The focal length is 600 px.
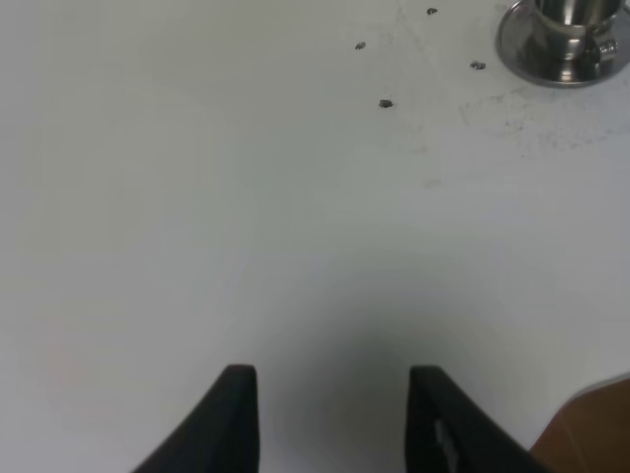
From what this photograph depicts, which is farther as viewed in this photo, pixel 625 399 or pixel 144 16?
pixel 144 16

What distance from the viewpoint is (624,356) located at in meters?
0.319

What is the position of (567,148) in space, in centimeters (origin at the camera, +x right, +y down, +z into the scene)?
(16.1, -5.6, 38.8)

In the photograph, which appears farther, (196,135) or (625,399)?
(196,135)

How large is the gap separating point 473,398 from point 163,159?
268mm

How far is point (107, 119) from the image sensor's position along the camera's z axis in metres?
0.471

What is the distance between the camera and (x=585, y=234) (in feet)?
1.171

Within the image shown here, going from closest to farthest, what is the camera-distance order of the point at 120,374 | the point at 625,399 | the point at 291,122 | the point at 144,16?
the point at 625,399
the point at 120,374
the point at 291,122
the point at 144,16

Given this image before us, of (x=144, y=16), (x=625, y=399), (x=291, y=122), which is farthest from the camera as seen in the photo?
(x=144, y=16)

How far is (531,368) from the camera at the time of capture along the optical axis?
32.4cm

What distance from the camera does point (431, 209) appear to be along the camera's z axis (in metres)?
0.383

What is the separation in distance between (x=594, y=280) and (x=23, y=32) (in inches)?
20.08

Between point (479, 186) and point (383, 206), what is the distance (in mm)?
62

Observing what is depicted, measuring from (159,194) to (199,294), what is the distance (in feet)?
0.289

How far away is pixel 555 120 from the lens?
1.314 feet

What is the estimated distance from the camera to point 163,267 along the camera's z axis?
395 millimetres

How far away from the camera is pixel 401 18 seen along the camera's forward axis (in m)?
0.472

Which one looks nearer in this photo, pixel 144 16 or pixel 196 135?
pixel 196 135

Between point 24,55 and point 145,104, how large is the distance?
143mm

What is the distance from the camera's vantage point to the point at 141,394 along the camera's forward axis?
35.4cm

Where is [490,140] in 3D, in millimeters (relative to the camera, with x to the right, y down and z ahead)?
(116, -64, 402)

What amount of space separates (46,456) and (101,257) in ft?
0.417

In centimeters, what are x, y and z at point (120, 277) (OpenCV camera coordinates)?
(-12.8, 2.7, 39.7)
